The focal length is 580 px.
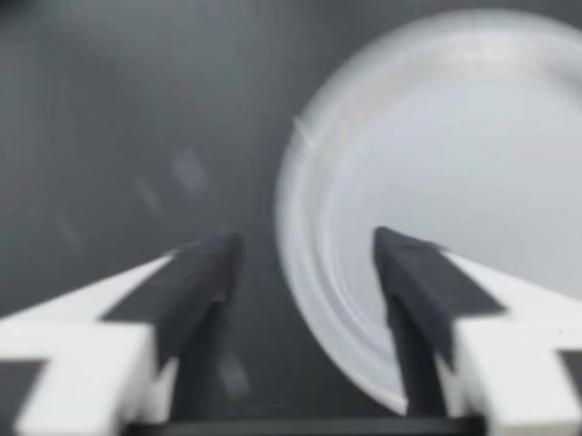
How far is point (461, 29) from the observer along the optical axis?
13.58 inches

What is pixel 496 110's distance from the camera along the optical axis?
1.094 ft

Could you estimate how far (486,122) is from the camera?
1.095ft

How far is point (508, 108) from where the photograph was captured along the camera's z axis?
0.33 meters
